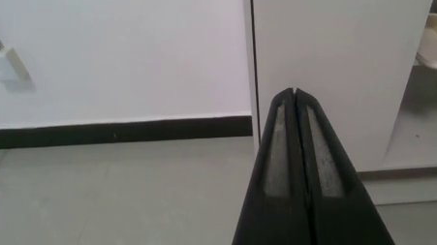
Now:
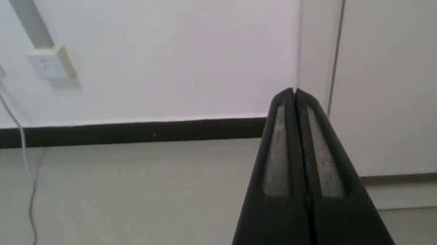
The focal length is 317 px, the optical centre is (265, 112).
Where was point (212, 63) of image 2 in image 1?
[163, 64]
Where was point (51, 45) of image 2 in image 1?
[0, 48]
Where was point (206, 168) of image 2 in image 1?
[162, 168]
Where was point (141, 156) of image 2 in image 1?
[99, 157]
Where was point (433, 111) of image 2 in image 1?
[364, 109]
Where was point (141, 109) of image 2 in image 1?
[97, 111]
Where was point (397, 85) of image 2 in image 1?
[322, 83]
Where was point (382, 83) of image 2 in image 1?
[306, 81]
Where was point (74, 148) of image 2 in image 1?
[33, 150]
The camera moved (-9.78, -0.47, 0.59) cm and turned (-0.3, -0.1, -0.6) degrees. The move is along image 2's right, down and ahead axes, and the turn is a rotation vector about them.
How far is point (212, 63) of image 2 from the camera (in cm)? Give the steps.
Same point in image 1: (163, 64)
Lens distortion: small
Without the rotation = (163, 64) rotated by (0.3, 0.1, 0.6) degrees = (164, 61)
Disparity in x = 164 − 212 = -48 px
Pixels from centre = 164 − 265 = -101 px
Depth = (focal length × move right − pixels from centre × move ahead) ÷ disparity = (317 × (-9.78) − (-101) × 0.59) ÷ (-48) = (-3100.26 − (-59.59)) ÷ (-48) = -3040.67 ÷ (-48) = 63.3 cm
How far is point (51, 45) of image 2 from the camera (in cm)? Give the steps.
Same point in image 1: (0, 48)
Lens distortion: small
Without the rotation = (0, 48) rotated by (0.3, 0.1, 0.6) degrees = (1, 44)
Disparity in x = 1 − 51 = -50 px
Pixels from centre = 1 − 265 = -264 px
Depth = (focal length × move right − pixels from centre × move ahead) ÷ disparity = (317 × (-9.78) − (-264) × 0.59) ÷ (-50) = (-3100.26 − (-155.76)) ÷ (-50) = -2944.5 ÷ (-50) = 58.9 cm
